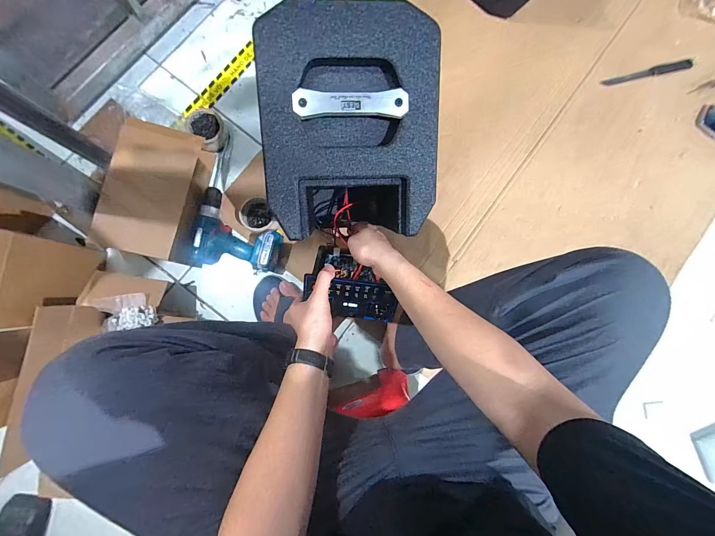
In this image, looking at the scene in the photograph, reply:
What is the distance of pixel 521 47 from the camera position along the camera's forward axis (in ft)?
2.908

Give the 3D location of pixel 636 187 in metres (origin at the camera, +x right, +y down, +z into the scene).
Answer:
(0.776, -0.224, 0.865)

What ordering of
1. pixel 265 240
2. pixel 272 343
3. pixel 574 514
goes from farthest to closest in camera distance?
pixel 265 240 → pixel 272 343 → pixel 574 514

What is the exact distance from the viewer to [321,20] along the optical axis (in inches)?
15.54

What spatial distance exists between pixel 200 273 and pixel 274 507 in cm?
61.2

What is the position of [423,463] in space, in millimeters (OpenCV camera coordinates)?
(85, 249, 396)

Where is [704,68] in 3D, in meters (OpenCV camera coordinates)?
(1.010, -0.580, 0.903)

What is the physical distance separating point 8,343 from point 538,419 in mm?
795

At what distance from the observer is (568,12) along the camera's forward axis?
900mm

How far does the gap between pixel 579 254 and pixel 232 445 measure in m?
0.490

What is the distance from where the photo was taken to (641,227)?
0.844 m

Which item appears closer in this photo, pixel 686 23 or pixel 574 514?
pixel 574 514

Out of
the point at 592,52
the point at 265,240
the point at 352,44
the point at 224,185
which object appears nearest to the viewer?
the point at 352,44

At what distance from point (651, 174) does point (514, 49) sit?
0.514 meters

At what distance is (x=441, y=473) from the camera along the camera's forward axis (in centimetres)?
38.2

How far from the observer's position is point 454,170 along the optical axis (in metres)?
0.835

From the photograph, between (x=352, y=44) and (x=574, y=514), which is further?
(x=352, y=44)

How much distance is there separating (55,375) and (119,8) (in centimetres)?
85.3

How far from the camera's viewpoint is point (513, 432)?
30.6cm

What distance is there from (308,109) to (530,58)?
0.824m

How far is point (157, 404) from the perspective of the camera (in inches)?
11.78

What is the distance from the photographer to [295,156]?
434mm

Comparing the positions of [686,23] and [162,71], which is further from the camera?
[686,23]
